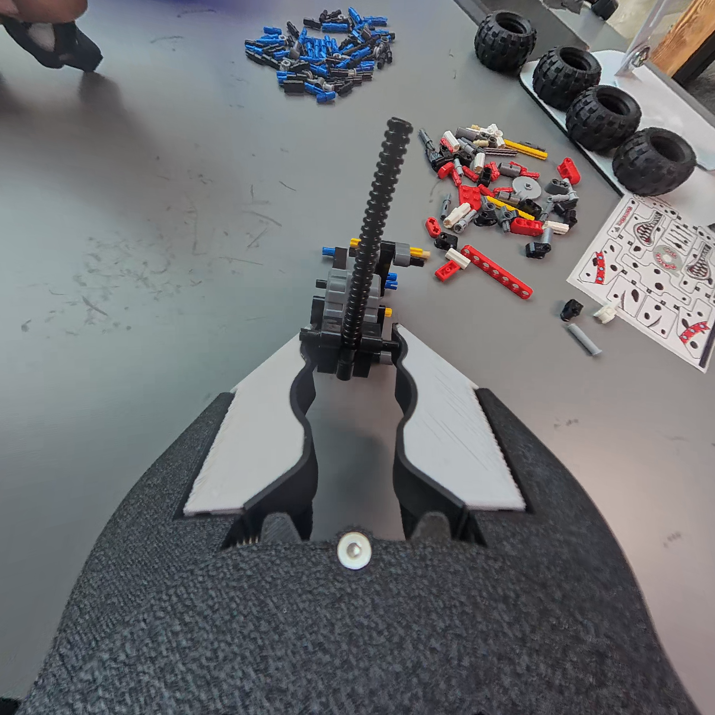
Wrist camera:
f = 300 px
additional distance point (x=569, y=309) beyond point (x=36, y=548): 6.9 cm
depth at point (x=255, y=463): 7.1 cm
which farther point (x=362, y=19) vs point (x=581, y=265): point (x=362, y=19)
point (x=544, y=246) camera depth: 21.3 cm
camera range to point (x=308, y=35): 27.9 cm
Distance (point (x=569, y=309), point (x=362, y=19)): 33.7 cm
